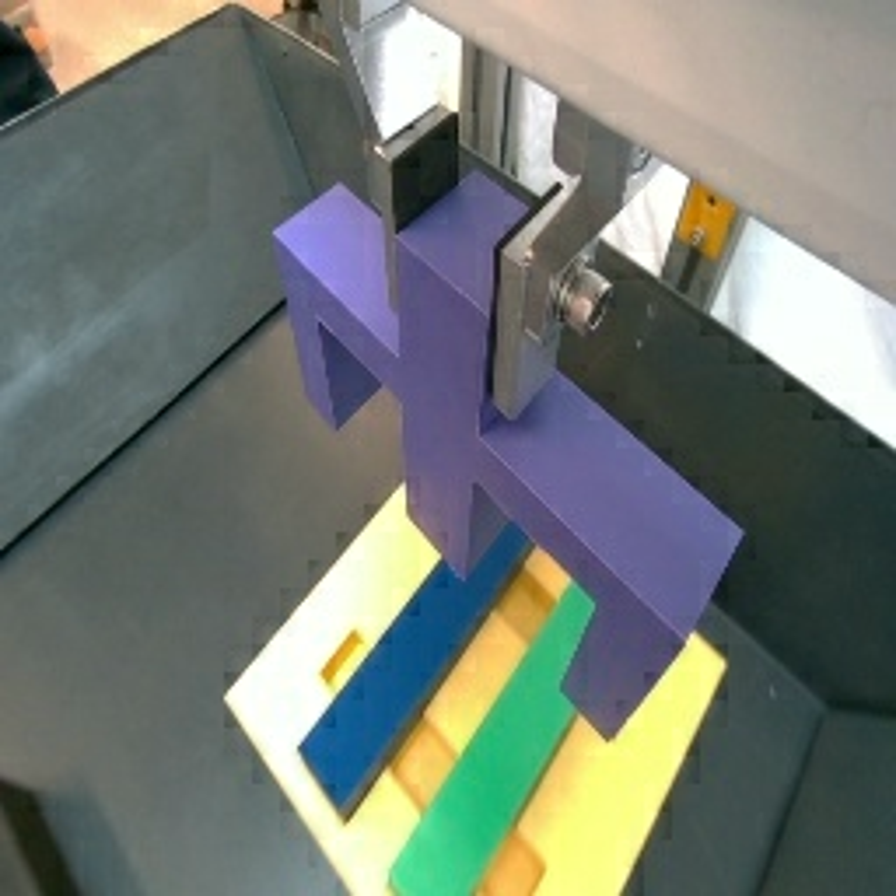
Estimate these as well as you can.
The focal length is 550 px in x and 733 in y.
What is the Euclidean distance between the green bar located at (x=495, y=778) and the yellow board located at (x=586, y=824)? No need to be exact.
Looks like 0.06 m.
